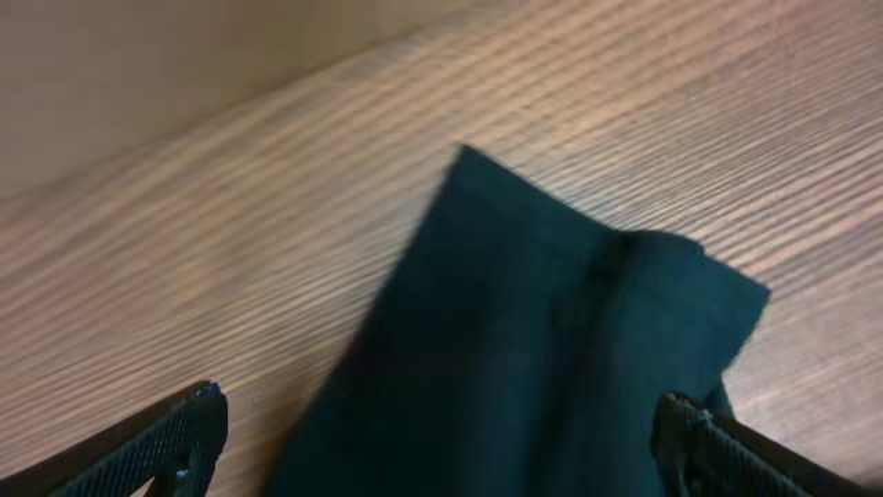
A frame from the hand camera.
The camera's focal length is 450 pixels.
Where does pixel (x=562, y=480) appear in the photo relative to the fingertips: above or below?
Below.
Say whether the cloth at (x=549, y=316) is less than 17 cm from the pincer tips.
Yes.
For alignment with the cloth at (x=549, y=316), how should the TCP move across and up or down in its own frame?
Right by 4.3 cm, down by 2.9 cm.
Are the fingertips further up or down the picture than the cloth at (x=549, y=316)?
Down.
